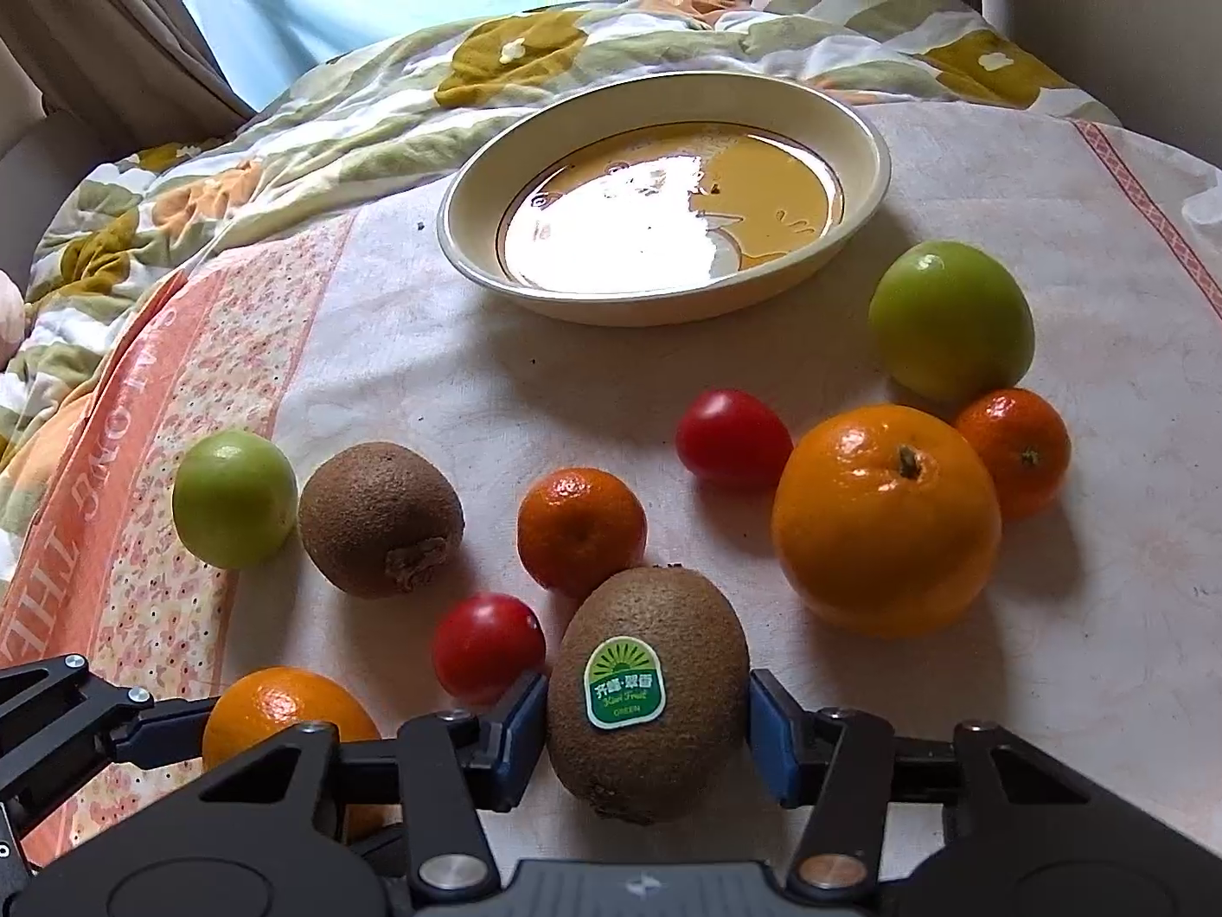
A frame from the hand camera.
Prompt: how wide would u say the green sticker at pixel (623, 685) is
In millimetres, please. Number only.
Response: 16

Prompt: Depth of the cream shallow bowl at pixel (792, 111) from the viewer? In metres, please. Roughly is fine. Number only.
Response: 0.27

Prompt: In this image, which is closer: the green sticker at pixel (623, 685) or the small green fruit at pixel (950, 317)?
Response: green sticker

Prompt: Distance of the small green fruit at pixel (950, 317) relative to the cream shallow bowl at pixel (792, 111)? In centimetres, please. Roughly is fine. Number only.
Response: 18

